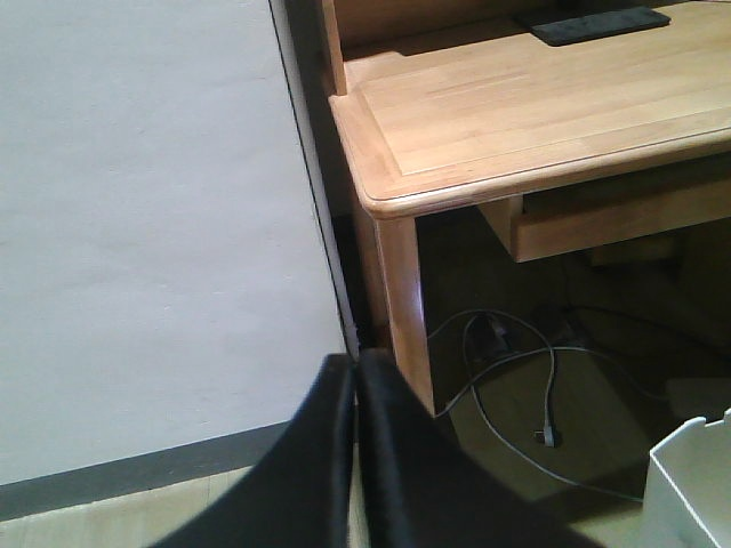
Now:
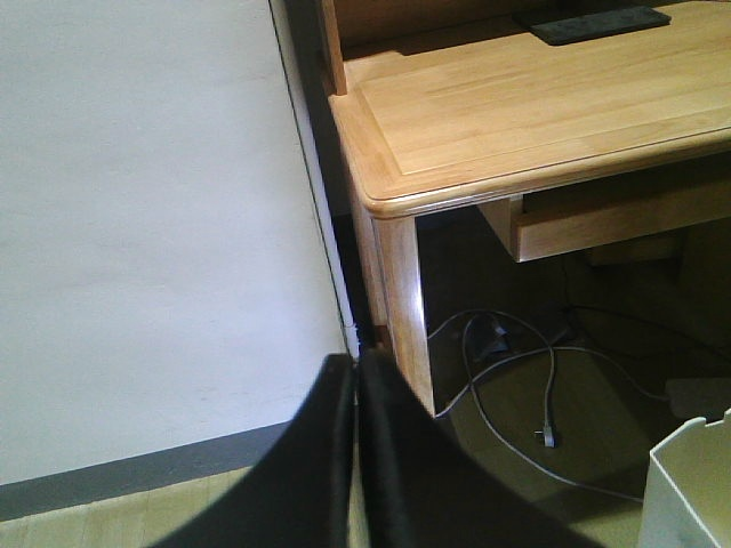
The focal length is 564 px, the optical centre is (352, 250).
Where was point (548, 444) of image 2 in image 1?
[548, 444]
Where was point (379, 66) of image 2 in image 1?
[380, 67]
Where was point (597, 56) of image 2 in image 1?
[598, 56]
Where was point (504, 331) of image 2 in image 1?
[504, 331]
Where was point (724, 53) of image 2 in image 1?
[724, 53]
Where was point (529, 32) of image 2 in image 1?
[529, 33]
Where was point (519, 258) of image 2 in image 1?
[518, 258]
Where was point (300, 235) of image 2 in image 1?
[301, 235]
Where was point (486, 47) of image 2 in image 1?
[486, 47]
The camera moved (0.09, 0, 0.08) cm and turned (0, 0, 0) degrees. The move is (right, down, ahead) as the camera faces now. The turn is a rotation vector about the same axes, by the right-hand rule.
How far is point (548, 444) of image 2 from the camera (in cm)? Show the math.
In image 1: (548, 444)
Lens distortion: small
With the camera's turn undone = (548, 444) rotated by (0, 0, 0) degrees = (548, 444)
Parallax in x = 548 - 548 = 0 px, too small to triangulate
Depth ≈ 113.2 cm
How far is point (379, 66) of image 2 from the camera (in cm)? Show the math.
In image 1: (380, 67)
Lens distortion: small
With the camera's turn undone = (380, 67) rotated by (0, 0, 0) degrees = (380, 67)
Parallax in x = 380 - 379 = 1 px, too small to triangulate
Depth ≈ 84.7 cm
